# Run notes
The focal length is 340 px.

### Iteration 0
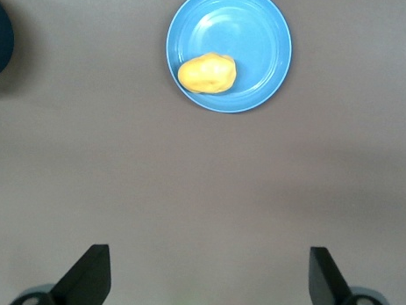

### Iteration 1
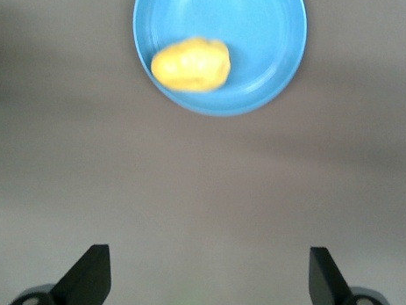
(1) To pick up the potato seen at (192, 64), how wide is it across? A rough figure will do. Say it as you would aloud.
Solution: Six centimetres.
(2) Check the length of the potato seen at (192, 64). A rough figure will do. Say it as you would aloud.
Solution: Nine centimetres.
